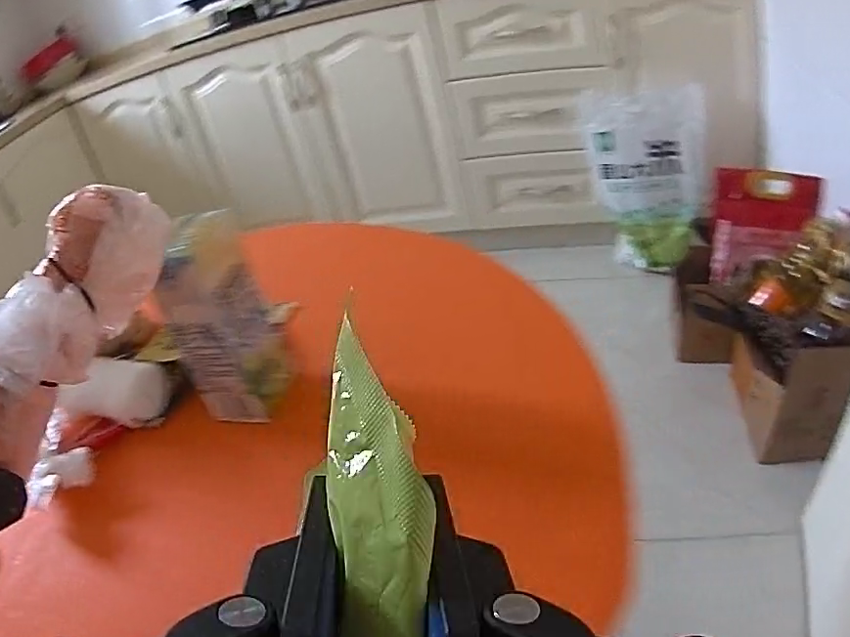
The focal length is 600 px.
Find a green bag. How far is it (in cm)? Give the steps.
Position in the image: (380, 499)
Edges: (332, 530), (435, 526)
Size in the image = sqrt((435 - 332)^2 + (530 - 526)^2) = 103 px
Real size: about 1.7 cm
Distance = focal length * real size / size in the image = 600 * 1.7 / 103 = 9.9 cm
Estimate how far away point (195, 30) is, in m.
1.896
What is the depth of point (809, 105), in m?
0.969
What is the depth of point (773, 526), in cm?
90.4
